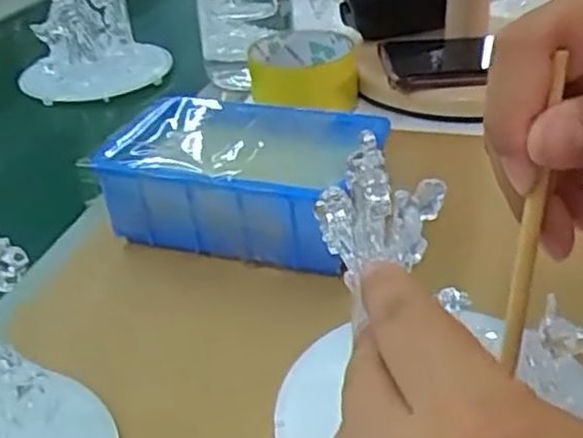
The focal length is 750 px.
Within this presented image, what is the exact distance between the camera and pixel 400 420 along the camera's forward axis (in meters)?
0.161

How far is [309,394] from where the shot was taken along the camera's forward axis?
307 mm

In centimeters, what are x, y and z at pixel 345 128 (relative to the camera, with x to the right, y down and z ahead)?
(3.1, -5.2, 43.4)

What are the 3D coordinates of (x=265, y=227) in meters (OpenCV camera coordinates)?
(-0.013, 0.004, 0.382)

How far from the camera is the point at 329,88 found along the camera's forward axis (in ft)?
1.811

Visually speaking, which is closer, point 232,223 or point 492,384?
point 492,384

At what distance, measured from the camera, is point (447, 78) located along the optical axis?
53.7 centimetres

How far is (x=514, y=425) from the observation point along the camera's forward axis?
0.147 meters

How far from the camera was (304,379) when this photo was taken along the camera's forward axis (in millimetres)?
316

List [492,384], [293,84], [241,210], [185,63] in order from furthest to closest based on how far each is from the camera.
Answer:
[185,63] → [293,84] → [241,210] → [492,384]

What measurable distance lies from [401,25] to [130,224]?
0.324 metres

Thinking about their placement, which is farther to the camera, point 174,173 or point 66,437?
point 174,173

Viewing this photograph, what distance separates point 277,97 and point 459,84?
133 mm

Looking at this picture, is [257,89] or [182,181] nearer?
[182,181]

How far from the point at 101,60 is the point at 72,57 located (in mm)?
26

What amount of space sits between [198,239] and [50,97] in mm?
301

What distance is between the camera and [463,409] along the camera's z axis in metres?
0.149

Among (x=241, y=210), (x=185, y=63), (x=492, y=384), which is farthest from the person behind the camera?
(x=185, y=63)

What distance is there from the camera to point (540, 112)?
0.682 ft

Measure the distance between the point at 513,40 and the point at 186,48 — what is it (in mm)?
722

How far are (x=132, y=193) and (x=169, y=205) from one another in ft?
0.069

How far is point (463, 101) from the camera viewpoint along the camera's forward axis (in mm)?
539

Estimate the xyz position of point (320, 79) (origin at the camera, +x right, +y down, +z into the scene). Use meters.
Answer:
(0.021, -0.101, 0.544)
